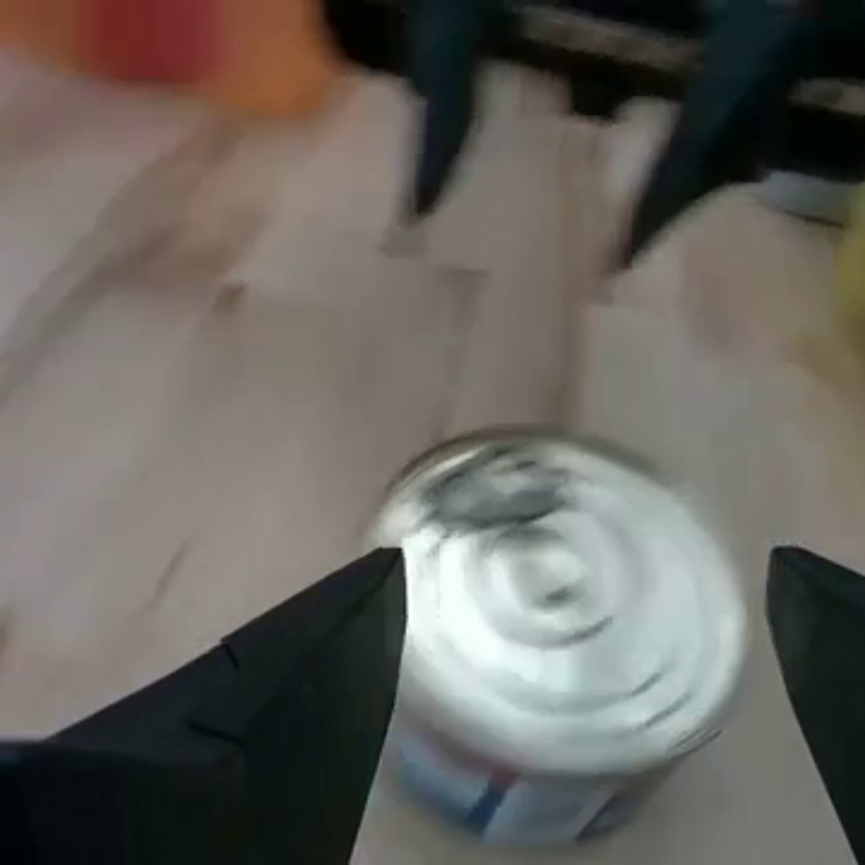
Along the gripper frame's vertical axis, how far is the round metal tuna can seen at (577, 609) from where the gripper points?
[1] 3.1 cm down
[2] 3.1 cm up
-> [1] 3.1 cm down
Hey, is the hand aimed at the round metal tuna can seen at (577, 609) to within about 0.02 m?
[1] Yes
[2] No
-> [2] No
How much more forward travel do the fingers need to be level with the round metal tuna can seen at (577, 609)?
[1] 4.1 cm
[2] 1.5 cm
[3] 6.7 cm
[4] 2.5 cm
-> [1] 4.1 cm
